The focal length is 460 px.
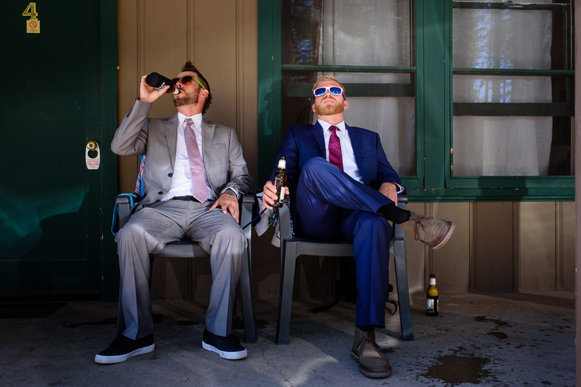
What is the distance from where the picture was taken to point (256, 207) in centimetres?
249

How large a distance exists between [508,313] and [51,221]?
3.03 m

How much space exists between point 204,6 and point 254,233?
1613 millimetres

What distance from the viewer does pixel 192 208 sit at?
8.07ft

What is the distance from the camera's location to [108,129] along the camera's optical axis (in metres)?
3.14

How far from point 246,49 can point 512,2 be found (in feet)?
6.75

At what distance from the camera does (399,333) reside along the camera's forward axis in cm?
246

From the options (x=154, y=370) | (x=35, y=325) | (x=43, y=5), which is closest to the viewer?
(x=154, y=370)

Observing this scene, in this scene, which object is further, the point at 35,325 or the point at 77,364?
the point at 35,325

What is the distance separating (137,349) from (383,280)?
1.15 metres

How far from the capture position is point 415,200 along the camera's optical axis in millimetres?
3338

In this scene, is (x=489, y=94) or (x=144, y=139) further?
(x=489, y=94)

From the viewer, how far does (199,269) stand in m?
3.21

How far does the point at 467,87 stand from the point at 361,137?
4.02ft

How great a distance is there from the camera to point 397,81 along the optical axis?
341cm

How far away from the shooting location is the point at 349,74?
11.1 ft

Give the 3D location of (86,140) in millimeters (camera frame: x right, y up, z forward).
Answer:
(-1394, 360, 3174)

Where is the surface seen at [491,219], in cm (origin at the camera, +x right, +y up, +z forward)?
(148, -19, 342)

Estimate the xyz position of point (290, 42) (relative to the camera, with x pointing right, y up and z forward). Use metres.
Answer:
(0.00, 1.07, 3.29)

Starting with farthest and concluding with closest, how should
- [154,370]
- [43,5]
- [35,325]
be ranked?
1. [43,5]
2. [35,325]
3. [154,370]

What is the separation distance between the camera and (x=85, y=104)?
3180mm

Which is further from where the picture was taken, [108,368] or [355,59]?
[355,59]

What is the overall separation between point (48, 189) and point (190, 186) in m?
1.26
